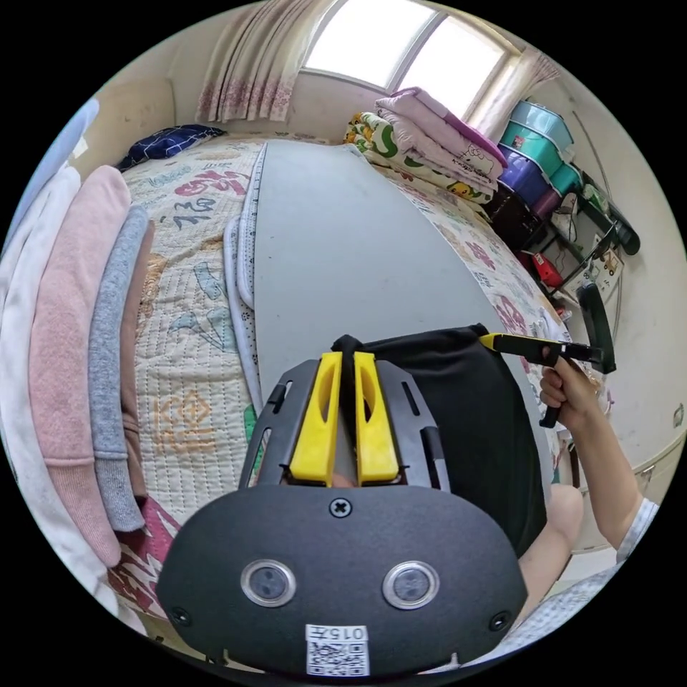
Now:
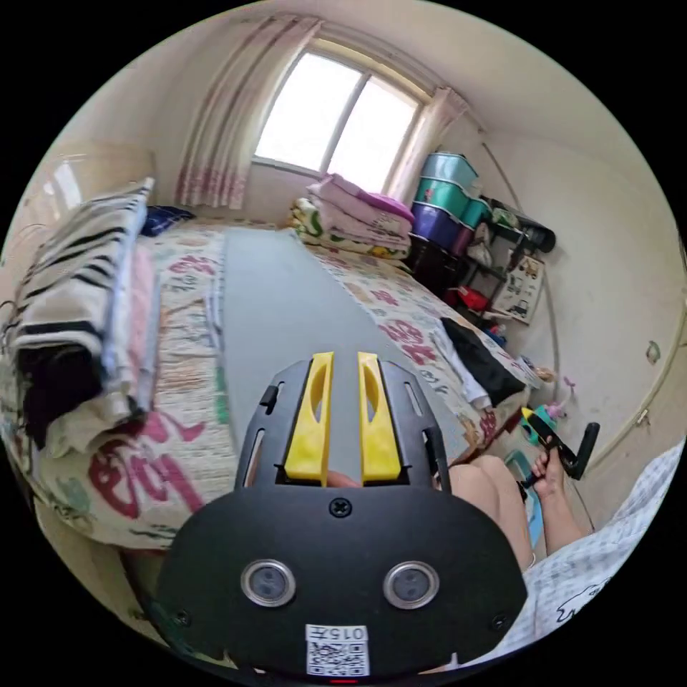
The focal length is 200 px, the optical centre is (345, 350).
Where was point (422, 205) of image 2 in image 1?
[509, 151]
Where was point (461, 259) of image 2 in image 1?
[542, 222]
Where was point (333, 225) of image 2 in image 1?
[412, 145]
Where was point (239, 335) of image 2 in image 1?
[293, 327]
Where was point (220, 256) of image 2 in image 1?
[254, 169]
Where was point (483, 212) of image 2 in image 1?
[574, 182]
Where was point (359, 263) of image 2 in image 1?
[438, 198]
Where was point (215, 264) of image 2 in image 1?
[247, 179]
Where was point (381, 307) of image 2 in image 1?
[481, 269]
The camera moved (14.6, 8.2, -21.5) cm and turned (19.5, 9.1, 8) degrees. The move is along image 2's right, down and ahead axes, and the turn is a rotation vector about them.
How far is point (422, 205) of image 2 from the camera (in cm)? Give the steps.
In image 1: (509, 151)
Lens distortion: too large to triangulate
Depth ≈ 163.3 cm
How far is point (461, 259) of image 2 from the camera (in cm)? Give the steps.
In image 1: (542, 222)
Lens distortion: too large to triangulate
Depth ≈ 187.9 cm
